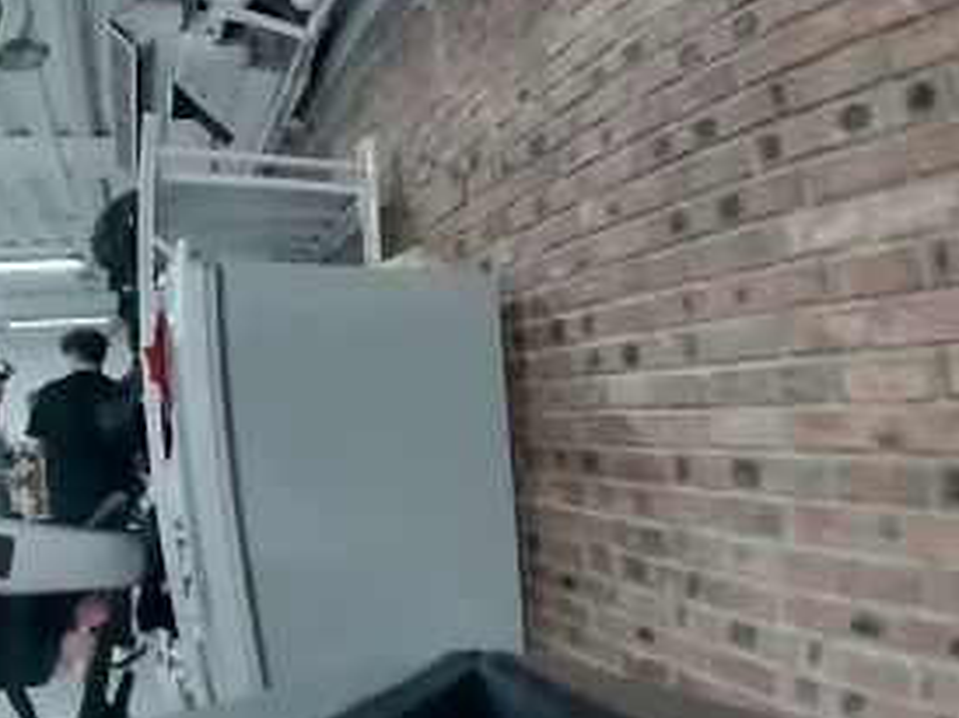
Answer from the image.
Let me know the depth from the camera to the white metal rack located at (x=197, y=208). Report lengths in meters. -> 1.282
